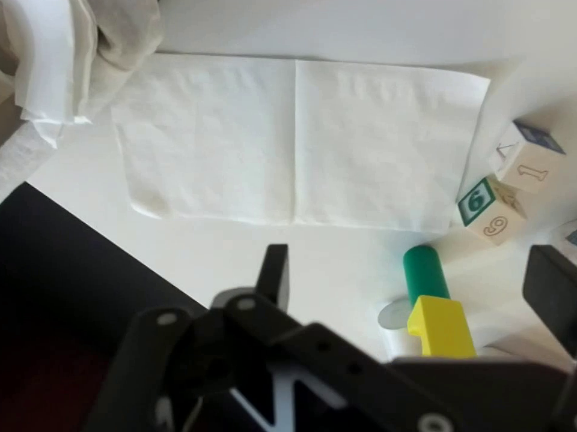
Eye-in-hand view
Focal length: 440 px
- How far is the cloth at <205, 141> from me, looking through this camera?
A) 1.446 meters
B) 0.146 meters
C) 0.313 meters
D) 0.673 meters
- C
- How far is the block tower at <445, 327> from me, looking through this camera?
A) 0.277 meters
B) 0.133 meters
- A
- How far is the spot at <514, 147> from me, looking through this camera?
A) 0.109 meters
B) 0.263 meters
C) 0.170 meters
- B
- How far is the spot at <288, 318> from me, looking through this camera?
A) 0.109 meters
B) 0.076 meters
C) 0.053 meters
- A
